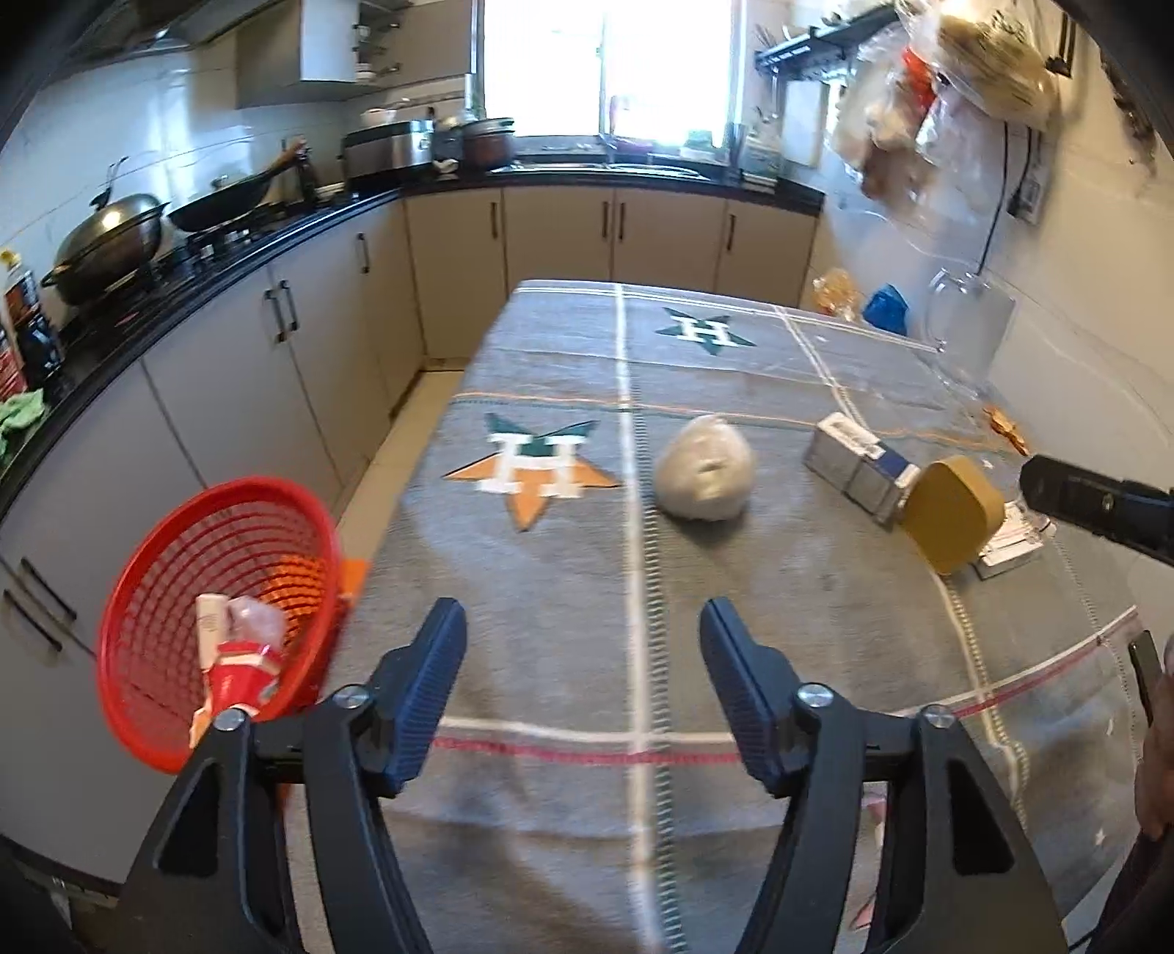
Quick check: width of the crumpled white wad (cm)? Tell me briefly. Around 5.6 centimetres, I'd say.
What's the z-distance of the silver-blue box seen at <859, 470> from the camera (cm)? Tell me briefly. Somewhere near 25.8 centimetres.
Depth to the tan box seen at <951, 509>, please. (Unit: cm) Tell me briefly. It's about 21.1 centimetres away.
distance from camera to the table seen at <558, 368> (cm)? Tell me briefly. It's roughly 36.9 centimetres from the lens.
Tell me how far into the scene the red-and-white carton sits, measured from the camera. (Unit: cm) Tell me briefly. 21.3 centimetres from the camera.
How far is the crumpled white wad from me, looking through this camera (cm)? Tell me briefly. Approximately 22.4 centimetres.
